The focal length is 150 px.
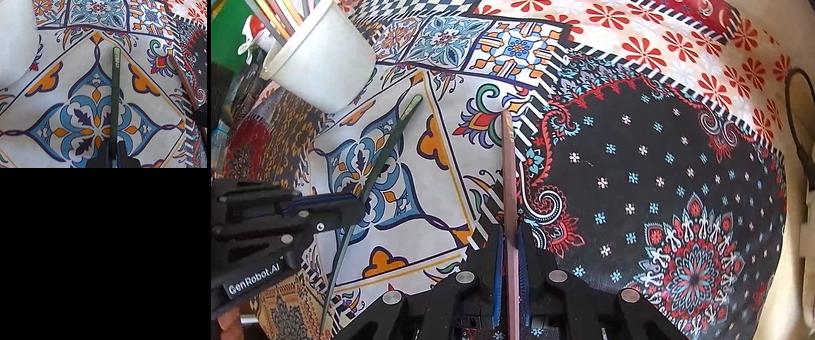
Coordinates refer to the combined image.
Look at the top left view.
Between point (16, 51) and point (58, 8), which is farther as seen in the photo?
point (58, 8)

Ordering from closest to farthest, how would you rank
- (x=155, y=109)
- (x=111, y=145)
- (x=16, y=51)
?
(x=16, y=51), (x=111, y=145), (x=155, y=109)

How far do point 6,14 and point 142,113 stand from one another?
0.134 m

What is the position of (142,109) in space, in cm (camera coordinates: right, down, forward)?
(3.7, 2.3, 14.0)

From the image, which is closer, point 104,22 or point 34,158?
point 34,158

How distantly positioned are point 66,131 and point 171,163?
11.1 centimetres

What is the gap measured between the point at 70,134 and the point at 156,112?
3.35 inches

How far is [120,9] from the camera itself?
0.170 meters

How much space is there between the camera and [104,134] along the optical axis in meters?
0.126

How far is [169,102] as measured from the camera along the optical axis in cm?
14.9

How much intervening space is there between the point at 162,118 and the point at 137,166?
74 millimetres

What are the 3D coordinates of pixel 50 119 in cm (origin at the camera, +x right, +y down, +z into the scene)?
(-4.5, 2.9, 12.0)

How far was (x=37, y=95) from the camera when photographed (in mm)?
123

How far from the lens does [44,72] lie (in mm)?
131

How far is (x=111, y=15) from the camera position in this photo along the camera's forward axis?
164mm

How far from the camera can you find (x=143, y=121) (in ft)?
0.450

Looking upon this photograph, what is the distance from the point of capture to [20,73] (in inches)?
4.70
